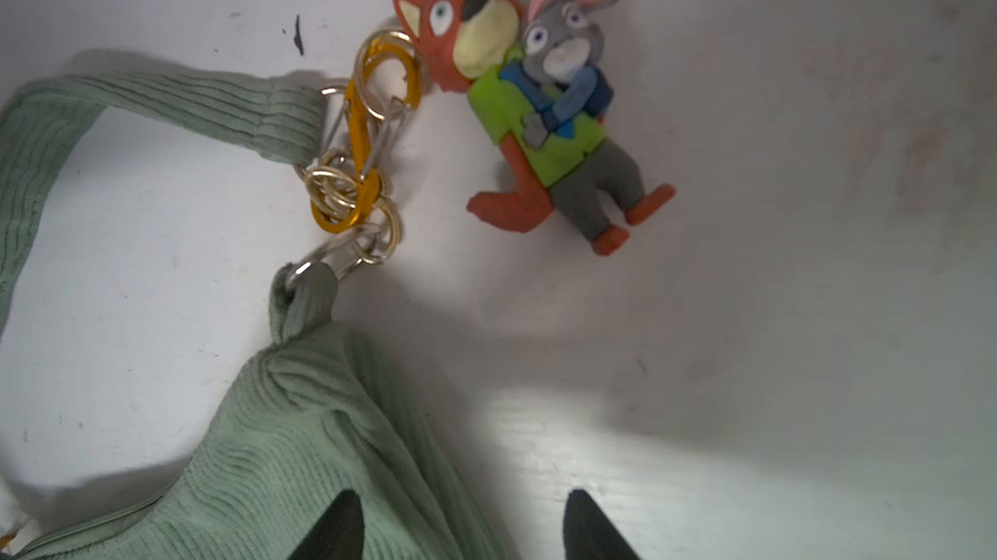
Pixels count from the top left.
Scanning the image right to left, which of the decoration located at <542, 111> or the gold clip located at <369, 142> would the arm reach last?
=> The gold clip
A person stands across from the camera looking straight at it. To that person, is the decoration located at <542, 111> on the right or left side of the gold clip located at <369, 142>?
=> Left
